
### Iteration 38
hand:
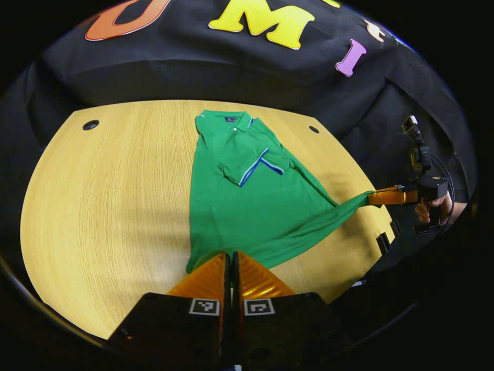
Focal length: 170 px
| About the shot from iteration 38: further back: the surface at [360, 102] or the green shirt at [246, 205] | The surface at [360, 102]. |

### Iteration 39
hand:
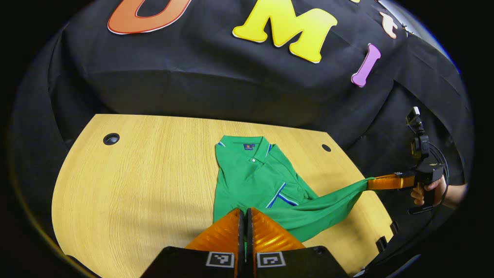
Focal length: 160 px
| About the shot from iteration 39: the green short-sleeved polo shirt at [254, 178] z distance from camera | 37.2 centimeters. |
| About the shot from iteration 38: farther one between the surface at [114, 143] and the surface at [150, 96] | The surface at [150, 96]. |
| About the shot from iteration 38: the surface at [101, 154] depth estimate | 25.6 centimeters. |
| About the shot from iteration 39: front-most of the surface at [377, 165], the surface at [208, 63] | The surface at [208, 63]. |
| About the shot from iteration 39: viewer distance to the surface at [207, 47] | 39.1 centimeters. |
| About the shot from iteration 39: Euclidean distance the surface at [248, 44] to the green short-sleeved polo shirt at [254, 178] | 45.6 centimeters. |
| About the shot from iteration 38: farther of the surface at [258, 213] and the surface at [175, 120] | The surface at [175, 120]. |
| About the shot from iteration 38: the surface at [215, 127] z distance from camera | 42.5 centimeters. |
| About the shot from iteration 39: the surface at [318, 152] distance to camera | 60.0 centimeters. |
